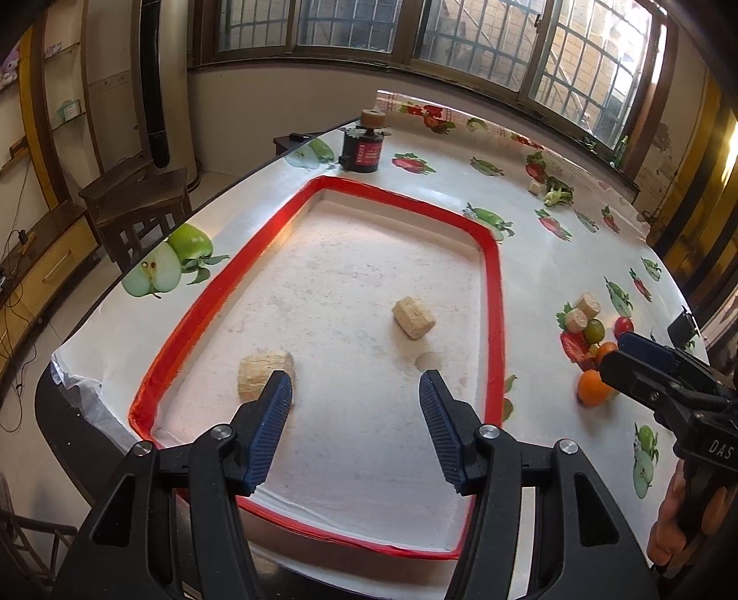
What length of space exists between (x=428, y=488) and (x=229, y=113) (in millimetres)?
1991

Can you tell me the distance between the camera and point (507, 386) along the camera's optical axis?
19.4cm

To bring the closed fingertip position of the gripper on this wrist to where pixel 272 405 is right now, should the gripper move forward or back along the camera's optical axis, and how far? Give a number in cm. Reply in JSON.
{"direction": "back", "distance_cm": 3.7}

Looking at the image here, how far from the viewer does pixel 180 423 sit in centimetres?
14.2

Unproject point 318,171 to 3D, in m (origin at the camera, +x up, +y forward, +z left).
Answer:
(0.180, 0.359, 0.050)

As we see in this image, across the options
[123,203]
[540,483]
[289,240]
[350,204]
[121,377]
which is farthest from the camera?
[123,203]

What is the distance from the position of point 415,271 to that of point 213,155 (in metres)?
2.04

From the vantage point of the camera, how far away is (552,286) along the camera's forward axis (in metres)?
0.28

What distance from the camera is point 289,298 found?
21.6cm

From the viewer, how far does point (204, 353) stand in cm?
17.5

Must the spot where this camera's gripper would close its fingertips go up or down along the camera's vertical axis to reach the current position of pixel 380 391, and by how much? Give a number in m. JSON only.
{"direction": "down", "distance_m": 0.023}

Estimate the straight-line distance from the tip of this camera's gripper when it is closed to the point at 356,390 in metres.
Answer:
0.05

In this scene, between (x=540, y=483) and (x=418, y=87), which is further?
(x=418, y=87)

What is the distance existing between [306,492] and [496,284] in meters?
0.22

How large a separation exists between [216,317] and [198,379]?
4.6 centimetres

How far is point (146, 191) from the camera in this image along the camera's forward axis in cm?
81.0

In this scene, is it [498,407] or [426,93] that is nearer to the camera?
[498,407]

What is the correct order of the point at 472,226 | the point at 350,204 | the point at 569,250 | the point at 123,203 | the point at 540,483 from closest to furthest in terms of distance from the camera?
the point at 540,483
the point at 472,226
the point at 350,204
the point at 569,250
the point at 123,203

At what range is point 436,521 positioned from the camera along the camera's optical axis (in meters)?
0.13

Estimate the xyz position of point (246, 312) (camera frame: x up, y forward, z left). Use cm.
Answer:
(-0.7, 20.2, 8.0)

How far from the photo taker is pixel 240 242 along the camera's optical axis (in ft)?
0.82

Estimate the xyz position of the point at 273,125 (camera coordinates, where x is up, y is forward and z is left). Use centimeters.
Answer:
(105.0, 139.9, 47.7)

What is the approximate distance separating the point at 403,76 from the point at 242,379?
4.717 feet

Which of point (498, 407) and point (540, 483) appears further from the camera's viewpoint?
point (498, 407)

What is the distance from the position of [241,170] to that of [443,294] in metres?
1.93

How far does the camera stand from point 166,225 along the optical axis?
126.1 cm

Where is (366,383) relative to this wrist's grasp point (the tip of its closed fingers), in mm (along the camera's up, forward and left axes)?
(-18, 51, -8)
